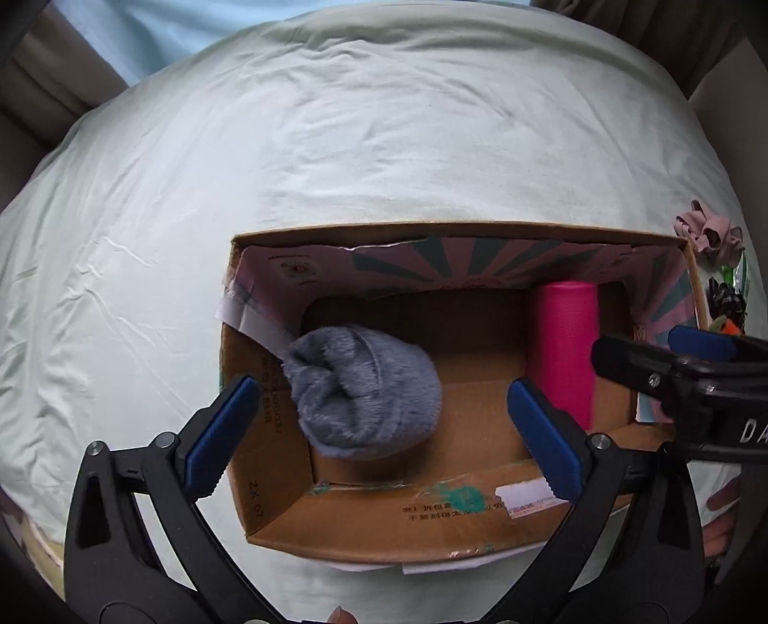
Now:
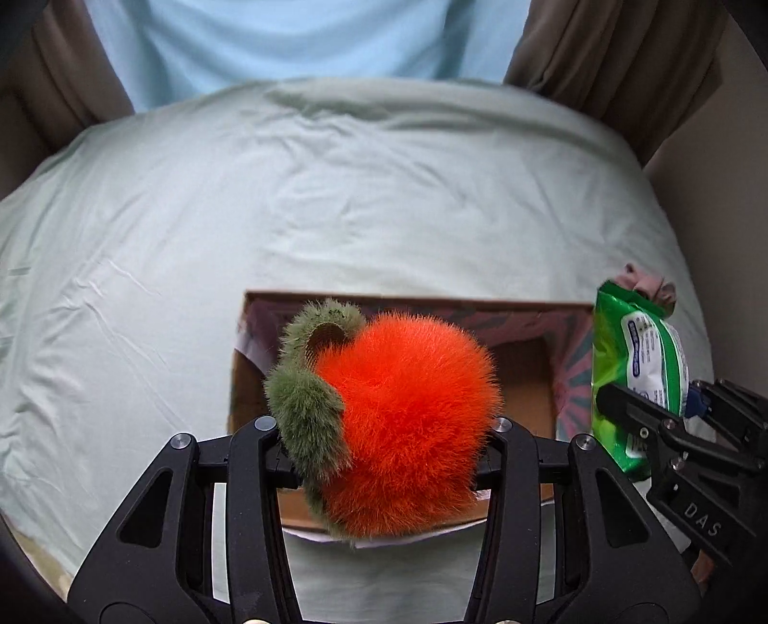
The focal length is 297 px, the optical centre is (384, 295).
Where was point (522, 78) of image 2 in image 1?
[549, 4]
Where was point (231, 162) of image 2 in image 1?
[230, 105]
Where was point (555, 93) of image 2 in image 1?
[588, 18]
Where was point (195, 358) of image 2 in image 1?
[197, 332]
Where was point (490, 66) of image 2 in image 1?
out of view
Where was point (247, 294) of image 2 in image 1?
[236, 241]
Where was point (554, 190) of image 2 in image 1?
[607, 113]
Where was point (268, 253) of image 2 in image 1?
[276, 194]
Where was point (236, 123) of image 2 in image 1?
[234, 68]
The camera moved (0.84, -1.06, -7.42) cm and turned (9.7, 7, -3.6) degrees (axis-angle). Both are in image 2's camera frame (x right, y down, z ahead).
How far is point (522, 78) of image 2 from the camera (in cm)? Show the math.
Same point in image 1: (549, 4)
Lens distortion: too large to triangulate
Depth ~ 51.2 cm
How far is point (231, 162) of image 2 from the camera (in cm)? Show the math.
Same point in image 1: (230, 105)
Lens distortion: too large to triangulate
Depth ~ 39.7 cm
